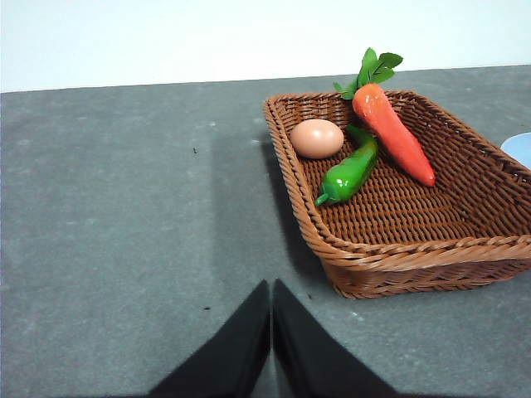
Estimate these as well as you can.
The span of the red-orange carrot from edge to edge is 1.1 inches.
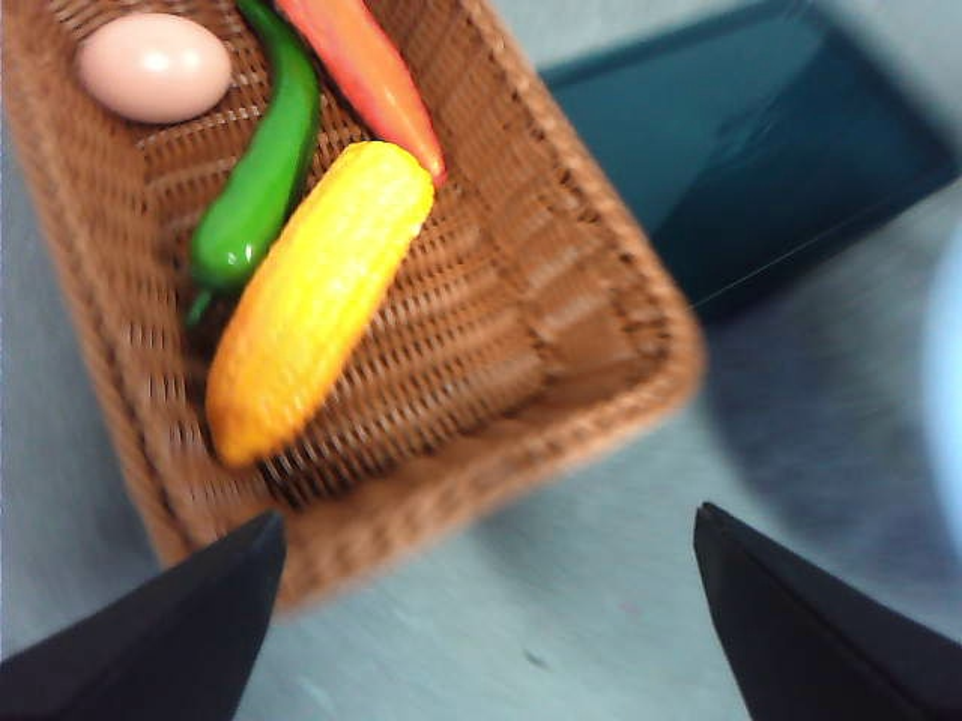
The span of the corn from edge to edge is 1.8 inches.
